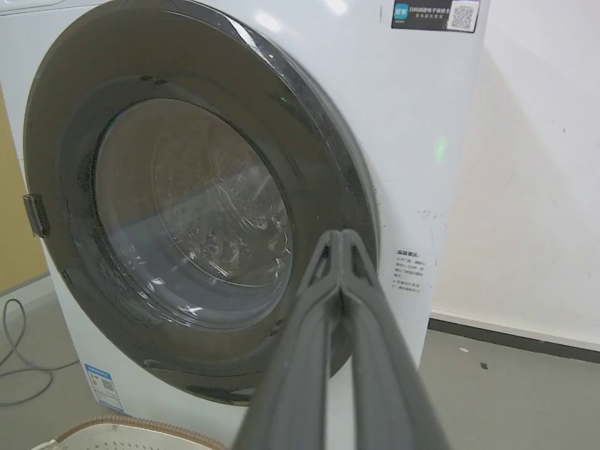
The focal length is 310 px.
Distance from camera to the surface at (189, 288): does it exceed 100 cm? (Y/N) N
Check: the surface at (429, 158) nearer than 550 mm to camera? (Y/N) Y
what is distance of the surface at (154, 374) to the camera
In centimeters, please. 48.0 cm
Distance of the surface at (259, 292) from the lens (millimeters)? 445 mm
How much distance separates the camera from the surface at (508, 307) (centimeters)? 79.3 cm
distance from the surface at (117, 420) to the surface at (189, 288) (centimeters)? 24.9 cm
